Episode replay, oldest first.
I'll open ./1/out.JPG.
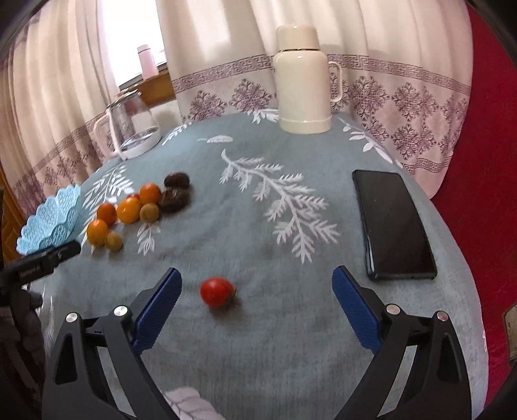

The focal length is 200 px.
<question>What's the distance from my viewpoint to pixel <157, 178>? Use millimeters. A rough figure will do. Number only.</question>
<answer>344</answer>
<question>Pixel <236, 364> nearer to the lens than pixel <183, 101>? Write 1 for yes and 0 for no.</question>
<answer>1</answer>
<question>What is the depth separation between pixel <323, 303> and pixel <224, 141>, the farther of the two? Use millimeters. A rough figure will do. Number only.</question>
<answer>261</answer>
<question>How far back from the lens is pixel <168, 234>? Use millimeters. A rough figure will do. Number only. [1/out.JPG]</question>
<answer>226</answer>
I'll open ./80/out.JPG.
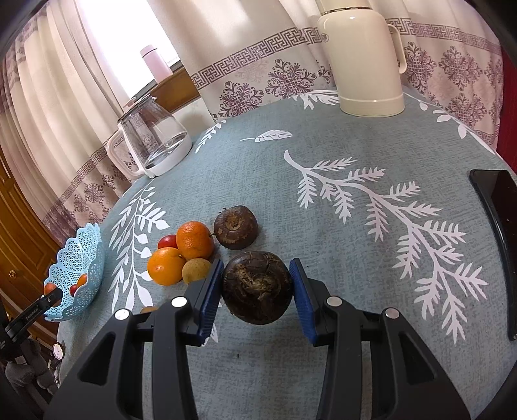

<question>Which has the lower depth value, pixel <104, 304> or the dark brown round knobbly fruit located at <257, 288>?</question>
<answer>dark brown round knobbly fruit located at <257, 288></answer>
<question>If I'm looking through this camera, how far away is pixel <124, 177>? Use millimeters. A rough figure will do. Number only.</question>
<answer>732</answer>
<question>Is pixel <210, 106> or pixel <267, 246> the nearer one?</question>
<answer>pixel <267, 246></answer>
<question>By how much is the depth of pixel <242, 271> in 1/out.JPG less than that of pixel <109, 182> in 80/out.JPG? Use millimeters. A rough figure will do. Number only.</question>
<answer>507</answer>
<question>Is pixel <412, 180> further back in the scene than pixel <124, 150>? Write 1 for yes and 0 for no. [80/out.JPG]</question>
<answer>0</answer>
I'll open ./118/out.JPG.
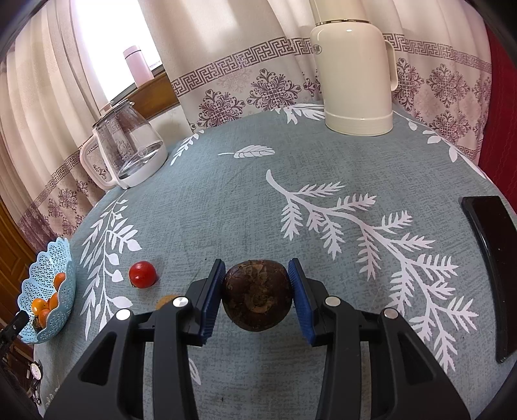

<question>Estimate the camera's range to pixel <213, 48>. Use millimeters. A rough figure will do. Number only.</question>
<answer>378</answer>
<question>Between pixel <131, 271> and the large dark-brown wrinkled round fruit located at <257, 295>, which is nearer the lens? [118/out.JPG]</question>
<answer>large dark-brown wrinkled round fruit located at <257, 295></answer>
